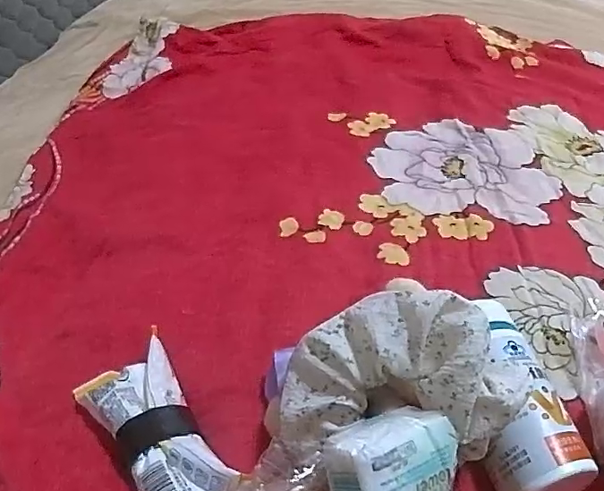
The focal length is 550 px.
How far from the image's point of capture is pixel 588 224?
15.50 inches

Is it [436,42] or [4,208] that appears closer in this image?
[4,208]

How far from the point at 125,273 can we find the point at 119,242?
1.42 inches

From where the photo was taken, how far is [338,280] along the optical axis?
1.139 ft

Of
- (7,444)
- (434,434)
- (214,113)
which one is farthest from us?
(214,113)

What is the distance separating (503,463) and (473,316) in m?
0.075

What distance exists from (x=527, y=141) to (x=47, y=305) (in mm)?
426

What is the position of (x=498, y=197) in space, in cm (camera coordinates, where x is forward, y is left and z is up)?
(42.4, -15.3, 4.3)

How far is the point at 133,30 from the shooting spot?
75.1 cm

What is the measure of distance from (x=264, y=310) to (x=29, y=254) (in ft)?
0.666

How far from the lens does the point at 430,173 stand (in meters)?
0.450

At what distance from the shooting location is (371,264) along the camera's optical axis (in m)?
0.360

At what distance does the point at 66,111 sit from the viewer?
0.572m

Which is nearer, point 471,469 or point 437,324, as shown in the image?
point 437,324

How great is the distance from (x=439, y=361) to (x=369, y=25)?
56.6 cm

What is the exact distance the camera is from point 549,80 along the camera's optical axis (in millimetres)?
606

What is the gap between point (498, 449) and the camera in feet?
0.744

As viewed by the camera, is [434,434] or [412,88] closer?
[434,434]

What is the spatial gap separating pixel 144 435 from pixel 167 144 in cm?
31.0

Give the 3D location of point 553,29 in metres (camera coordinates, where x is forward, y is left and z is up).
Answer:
(0.822, -0.388, 0.393)

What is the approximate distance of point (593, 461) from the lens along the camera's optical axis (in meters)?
0.221

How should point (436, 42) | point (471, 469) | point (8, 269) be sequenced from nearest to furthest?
point (471, 469) < point (8, 269) < point (436, 42)

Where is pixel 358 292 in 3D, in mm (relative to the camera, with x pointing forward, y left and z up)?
(340, -35, -29)
